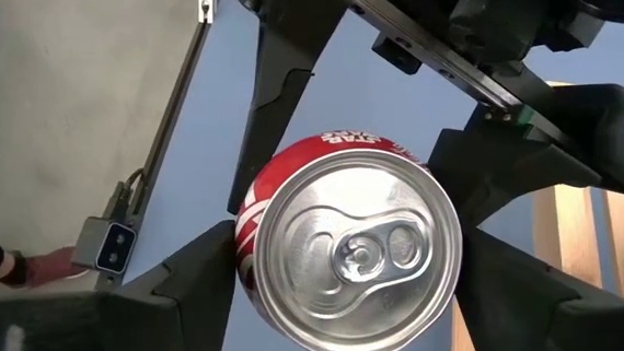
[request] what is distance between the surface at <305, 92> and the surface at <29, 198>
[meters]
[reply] 1.32 m
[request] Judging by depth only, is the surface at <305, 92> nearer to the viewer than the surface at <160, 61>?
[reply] yes
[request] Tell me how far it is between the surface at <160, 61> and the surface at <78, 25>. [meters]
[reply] 0.48 m
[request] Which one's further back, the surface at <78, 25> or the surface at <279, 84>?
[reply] the surface at <78, 25>
